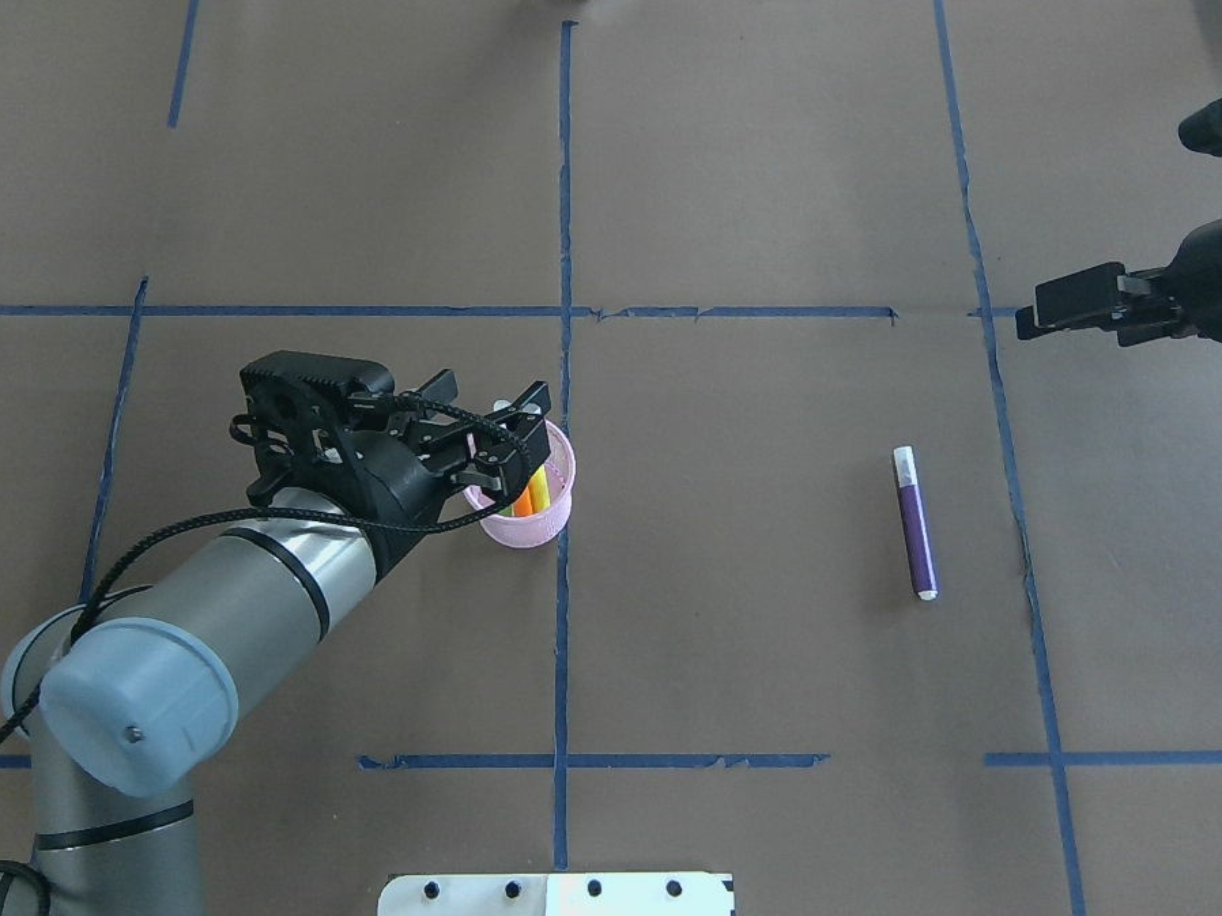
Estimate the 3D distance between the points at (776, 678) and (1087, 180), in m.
0.599
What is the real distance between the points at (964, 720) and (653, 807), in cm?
26.2
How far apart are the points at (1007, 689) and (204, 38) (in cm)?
99.9
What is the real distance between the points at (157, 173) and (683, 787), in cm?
76.0
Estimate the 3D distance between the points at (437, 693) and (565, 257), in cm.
42.0
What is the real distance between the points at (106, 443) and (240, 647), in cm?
50.5
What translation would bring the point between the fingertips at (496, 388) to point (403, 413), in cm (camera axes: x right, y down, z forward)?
-5.4, 1.8, -5.2
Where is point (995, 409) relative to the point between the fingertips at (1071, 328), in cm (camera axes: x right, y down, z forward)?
2.2, 5.5, 17.9
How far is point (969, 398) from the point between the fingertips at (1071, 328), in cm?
19.0
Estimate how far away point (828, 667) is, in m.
0.788
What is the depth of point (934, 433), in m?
0.859
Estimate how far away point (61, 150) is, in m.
0.959
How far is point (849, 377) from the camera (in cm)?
88.1
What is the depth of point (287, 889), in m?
0.723
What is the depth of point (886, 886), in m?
0.729
